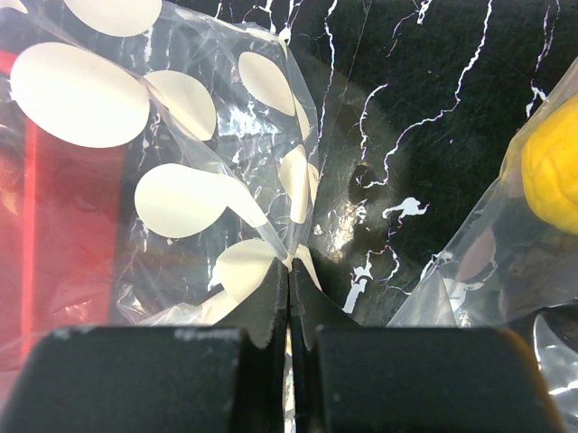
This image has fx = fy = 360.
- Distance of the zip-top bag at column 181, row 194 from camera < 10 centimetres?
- No.
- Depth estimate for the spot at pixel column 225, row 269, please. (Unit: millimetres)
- Somewhere near 222 millimetres.
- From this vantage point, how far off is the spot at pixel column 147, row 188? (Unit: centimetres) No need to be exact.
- The spot at pixel column 147, row 188 sits about 22 centimetres away.
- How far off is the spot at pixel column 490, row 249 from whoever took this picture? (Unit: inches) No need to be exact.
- The camera is 6 inches from the spot at pixel column 490, row 249.
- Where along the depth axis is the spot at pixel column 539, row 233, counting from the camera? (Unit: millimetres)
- Estimated at 148 millimetres.
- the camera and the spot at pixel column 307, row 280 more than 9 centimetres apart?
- Yes.
